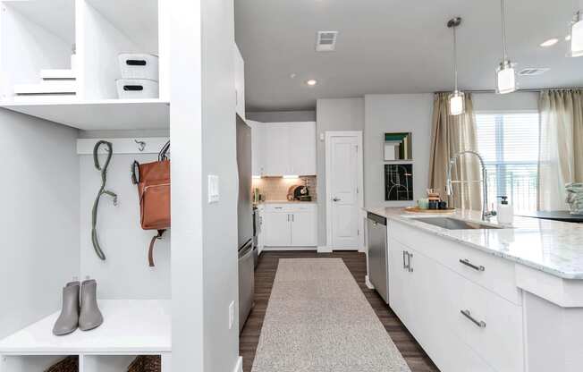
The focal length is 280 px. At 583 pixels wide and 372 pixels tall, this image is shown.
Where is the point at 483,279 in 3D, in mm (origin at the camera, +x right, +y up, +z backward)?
(845, -412, -1222)

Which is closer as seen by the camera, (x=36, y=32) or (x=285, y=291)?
(x=36, y=32)

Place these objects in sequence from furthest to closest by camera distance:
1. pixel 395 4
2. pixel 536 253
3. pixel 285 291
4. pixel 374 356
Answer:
1. pixel 285 291
2. pixel 395 4
3. pixel 374 356
4. pixel 536 253

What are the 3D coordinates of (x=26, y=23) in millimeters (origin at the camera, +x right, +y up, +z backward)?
(-1086, 665, -1136)

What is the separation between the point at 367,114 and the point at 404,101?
71cm

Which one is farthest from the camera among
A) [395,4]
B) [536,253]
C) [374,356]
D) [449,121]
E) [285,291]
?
[449,121]

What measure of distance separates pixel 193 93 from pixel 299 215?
443 centimetres

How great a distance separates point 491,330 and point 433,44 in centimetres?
318

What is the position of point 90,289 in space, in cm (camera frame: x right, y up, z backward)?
(-85, -44, -118)

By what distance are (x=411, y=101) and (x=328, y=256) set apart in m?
3.11

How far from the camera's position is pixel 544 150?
4.93 metres

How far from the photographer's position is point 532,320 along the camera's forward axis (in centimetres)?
97

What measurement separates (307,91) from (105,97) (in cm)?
401

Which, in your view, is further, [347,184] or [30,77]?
[347,184]

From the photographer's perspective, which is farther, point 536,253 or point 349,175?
point 349,175

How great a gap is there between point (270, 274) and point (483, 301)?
2874 mm

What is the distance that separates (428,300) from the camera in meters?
1.75

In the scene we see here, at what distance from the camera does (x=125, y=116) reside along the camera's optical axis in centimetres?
115

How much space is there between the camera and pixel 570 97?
488 centimetres

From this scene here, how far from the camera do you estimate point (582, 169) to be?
4.79 metres

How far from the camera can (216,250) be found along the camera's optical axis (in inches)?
48.6

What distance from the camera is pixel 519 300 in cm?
102

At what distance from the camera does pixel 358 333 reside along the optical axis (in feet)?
7.16
